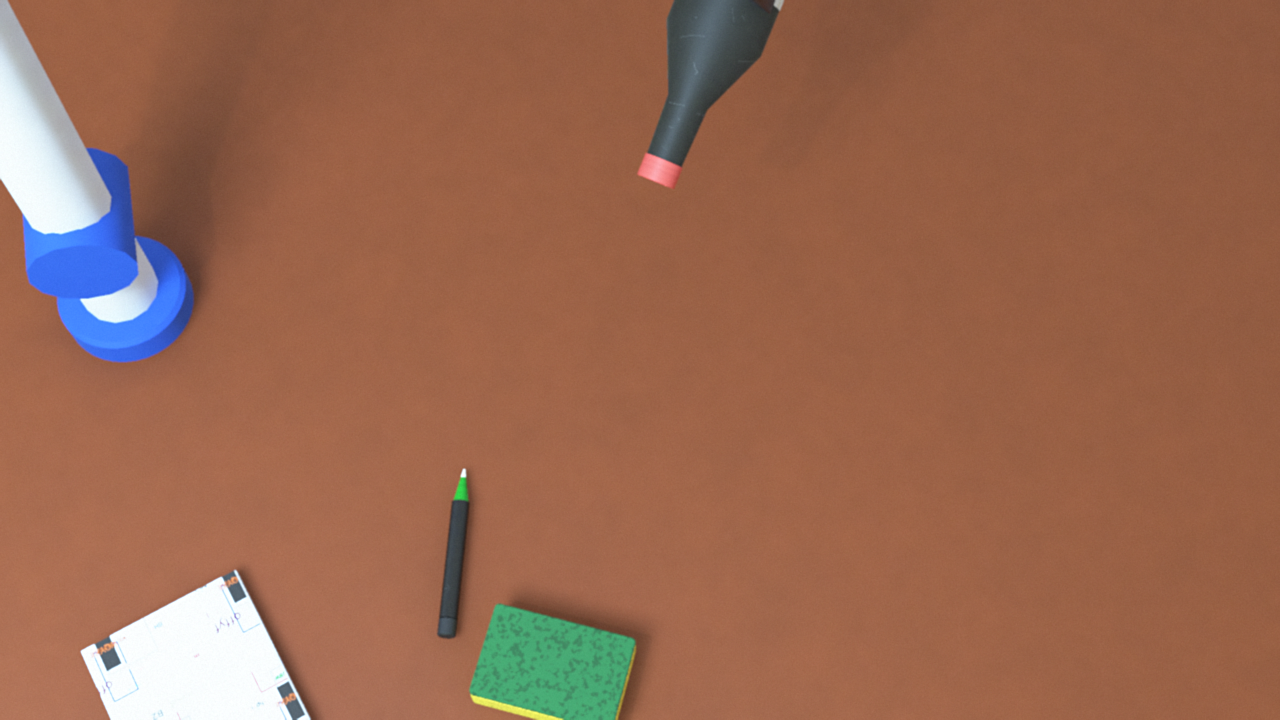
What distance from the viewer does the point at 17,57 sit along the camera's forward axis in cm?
104.7

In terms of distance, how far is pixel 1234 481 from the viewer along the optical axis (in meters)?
1.333

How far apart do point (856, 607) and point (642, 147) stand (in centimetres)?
47.1

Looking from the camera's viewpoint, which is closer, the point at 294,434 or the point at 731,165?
the point at 294,434

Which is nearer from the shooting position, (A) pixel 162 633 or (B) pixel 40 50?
(A) pixel 162 633

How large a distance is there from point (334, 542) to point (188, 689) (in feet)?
0.530

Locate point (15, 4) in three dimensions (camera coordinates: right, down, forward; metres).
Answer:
(-0.604, -0.344, 1.535)

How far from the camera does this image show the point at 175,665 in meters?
1.248

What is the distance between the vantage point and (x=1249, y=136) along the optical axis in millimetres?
1478

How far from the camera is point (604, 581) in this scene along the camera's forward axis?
1.293m

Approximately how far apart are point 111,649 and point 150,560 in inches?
3.18

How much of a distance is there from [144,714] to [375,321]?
0.380m

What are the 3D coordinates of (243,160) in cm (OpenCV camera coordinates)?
(-36.5, -18.4, 146.1)

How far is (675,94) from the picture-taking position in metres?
1.176

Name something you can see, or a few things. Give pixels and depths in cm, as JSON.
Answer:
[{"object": "sponge", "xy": [551, 667], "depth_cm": 123.1}]

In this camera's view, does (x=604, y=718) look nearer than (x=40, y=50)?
Yes

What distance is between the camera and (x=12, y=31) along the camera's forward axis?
3.383 feet

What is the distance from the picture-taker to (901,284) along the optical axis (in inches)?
55.53
